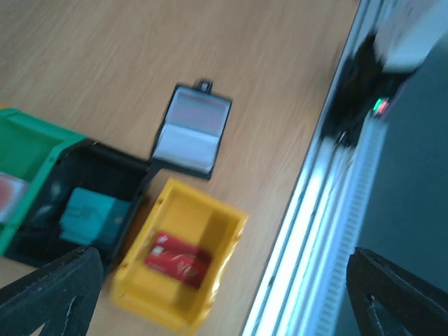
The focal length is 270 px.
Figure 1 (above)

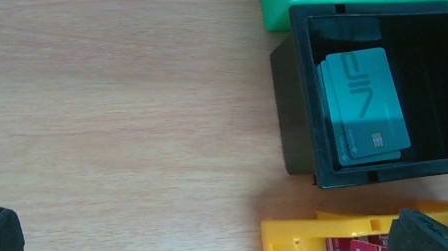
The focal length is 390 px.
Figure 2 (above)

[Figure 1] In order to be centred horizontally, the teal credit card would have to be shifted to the right.
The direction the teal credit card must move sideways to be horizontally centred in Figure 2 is left.
